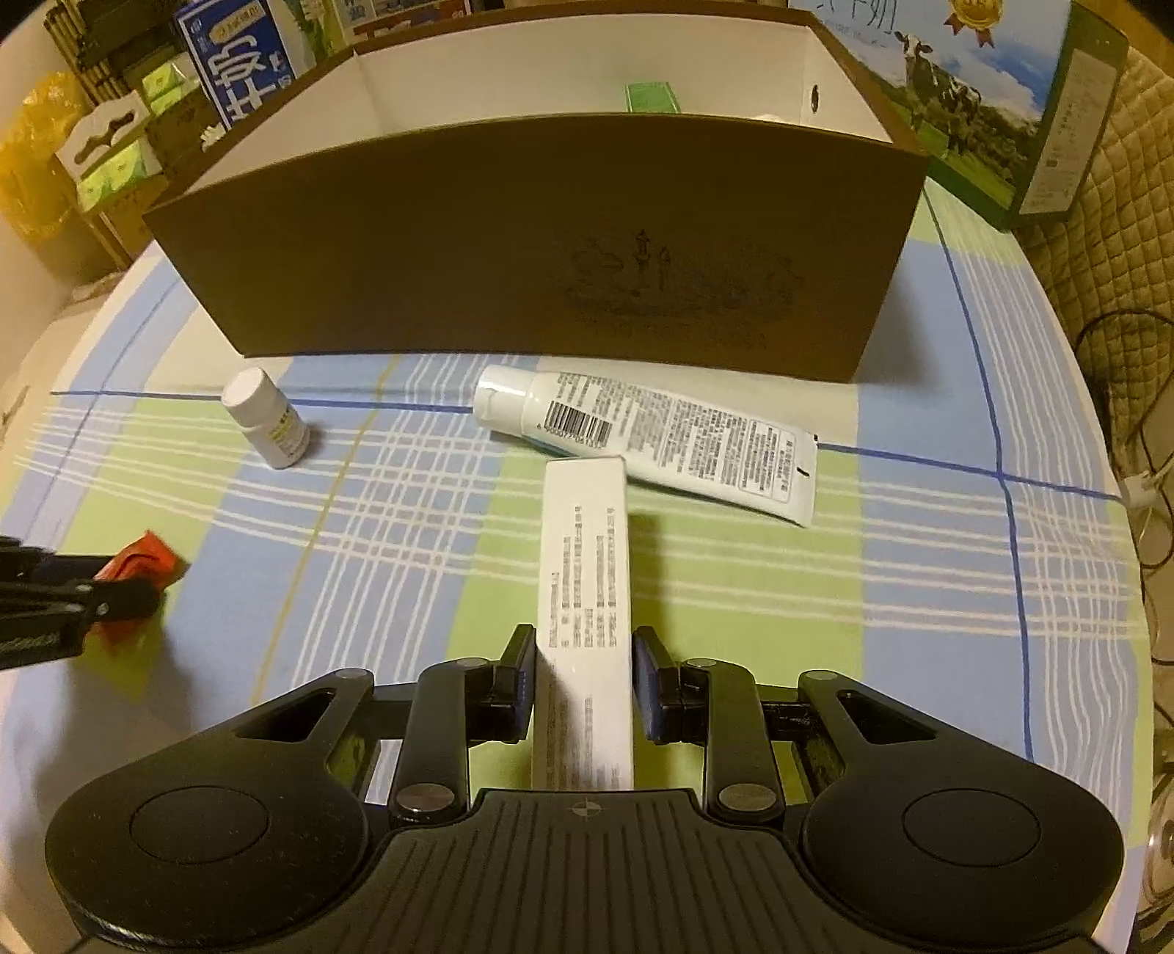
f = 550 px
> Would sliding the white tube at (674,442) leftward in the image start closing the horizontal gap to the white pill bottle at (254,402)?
yes
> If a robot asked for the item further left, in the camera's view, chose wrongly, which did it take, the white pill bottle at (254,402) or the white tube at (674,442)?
the white tube
